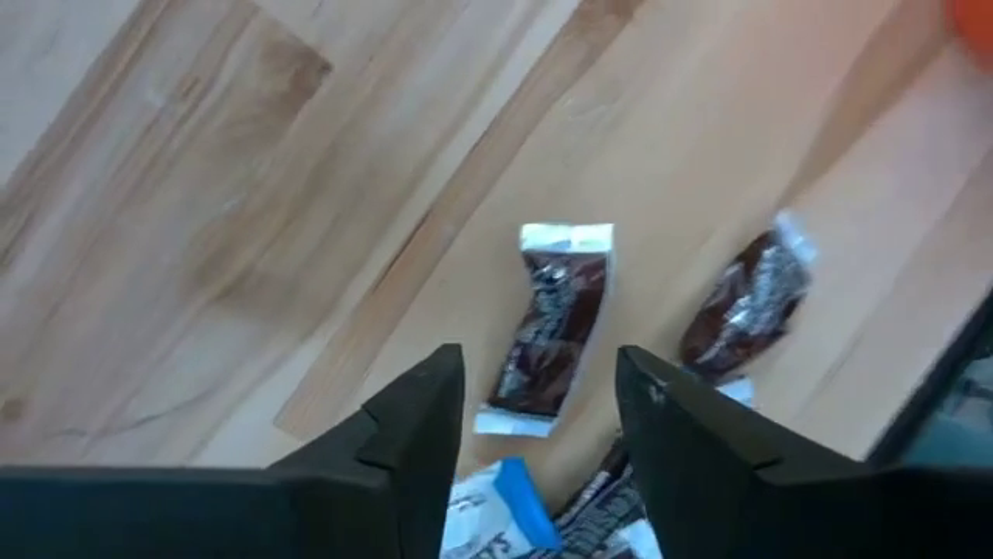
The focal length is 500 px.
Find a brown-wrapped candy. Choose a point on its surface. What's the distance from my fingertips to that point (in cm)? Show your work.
Where the fingertips would meet: at (546, 371), depth ≈ 11.0 cm
Brown-wrapped candy: at (756, 295), depth ≈ 17.9 cm
Ahead = object depth - fingertip depth = 17.9 - 11.0 = 6.9 cm
Right of the fingertips ≈ 8.2 cm
Down from the fingertips ≈ -1.5 cm
Distance = √(ahead² + right² + down²) = √(6.9² + 8.2² + (-1.5)²) = 10.8 cm
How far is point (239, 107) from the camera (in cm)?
13.3
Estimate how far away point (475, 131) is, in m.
0.152
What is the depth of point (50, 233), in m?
0.128
